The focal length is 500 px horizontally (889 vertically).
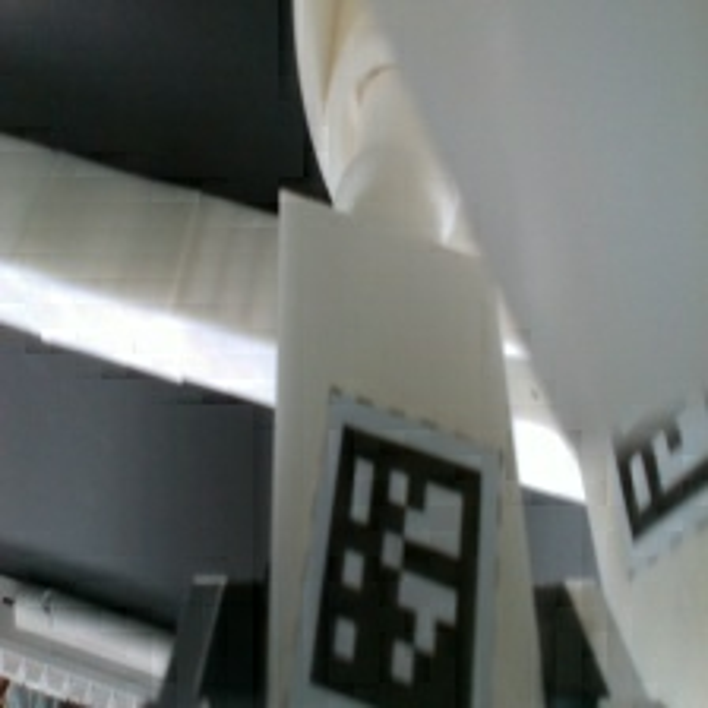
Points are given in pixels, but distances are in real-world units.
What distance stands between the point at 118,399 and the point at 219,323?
127 millimetres

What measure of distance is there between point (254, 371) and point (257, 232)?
27 mm

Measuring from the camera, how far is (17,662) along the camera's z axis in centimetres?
42.2

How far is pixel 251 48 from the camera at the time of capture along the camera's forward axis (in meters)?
0.144

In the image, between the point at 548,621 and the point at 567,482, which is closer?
the point at 548,621

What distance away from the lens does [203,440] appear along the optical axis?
25.7 cm

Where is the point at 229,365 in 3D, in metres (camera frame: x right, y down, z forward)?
(-0.042, 0.003, 0.160)

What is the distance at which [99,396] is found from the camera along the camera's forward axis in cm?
25.4

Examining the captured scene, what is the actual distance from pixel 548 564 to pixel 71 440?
262 mm

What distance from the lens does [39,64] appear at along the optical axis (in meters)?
0.159

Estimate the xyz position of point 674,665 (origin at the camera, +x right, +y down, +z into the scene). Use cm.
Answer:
(5.7, 3.2, 9.0)

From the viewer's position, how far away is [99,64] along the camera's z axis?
155mm

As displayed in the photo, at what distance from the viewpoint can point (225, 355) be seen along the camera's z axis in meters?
0.158

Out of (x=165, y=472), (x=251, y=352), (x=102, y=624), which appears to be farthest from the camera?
(x=102, y=624)

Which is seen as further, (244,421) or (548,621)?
(244,421)

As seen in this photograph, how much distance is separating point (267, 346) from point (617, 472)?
0.096 meters

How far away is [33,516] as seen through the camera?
34.9cm

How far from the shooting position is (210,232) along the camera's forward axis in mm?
166

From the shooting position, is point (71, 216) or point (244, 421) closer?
point (71, 216)

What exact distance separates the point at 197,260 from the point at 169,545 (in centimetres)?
20.7

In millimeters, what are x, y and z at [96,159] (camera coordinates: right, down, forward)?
(-91, -37, 173)

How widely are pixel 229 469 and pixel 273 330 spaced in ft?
0.421

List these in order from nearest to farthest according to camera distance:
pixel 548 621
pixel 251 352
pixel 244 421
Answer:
pixel 548 621 → pixel 251 352 → pixel 244 421
